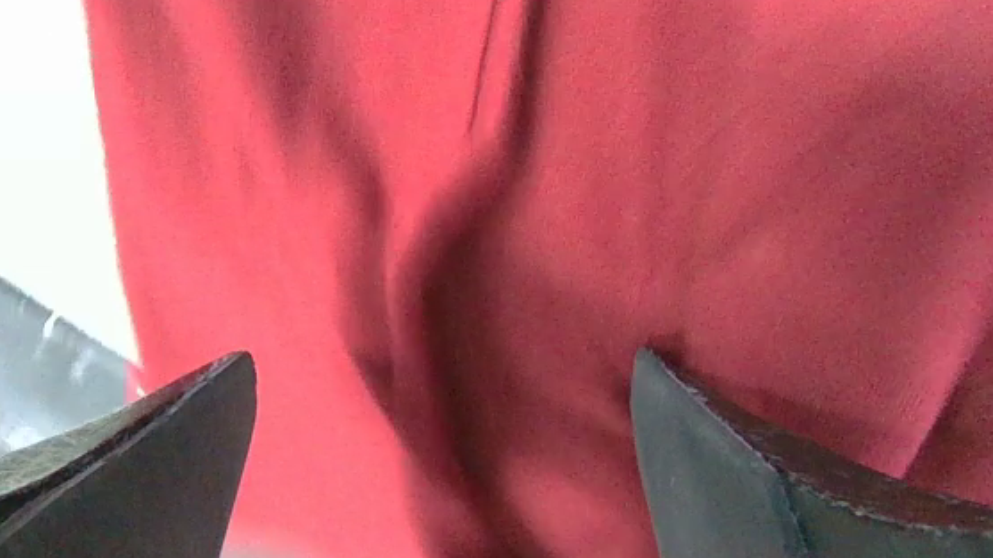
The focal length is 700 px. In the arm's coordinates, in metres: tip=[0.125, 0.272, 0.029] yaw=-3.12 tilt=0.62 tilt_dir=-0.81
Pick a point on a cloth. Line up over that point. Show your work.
Cloth: pixel (469, 131)
Spot straight below the gripper: (469, 341)
Gap right in the picture: about 0.002 m
Gap up in the picture: about 0.049 m
Picture right, in the arm's axes = (cos(yaw), sin(yaw)) = (cos(-3.12), sin(-3.12)) = (-1.000, -0.022)
Picture up, in the arm's axes = (-sin(yaw), cos(yaw)) = (0.022, -1.000)
Move = gap right * picture right + gap up * picture up = 0.002 * (-1.000, -0.022) + 0.049 * (0.022, -1.000) = (-0.001, -0.049) m
New position = tip + move = (0.125, 0.272) + (-0.001, -0.049) = (0.124, 0.223) m
Length of the move = sqrt((-0.001)^2 + (-0.049)^2) = 0.049 m
Lined up to begin with (within 0.02 m)? 0.049 >= 0.02, so no
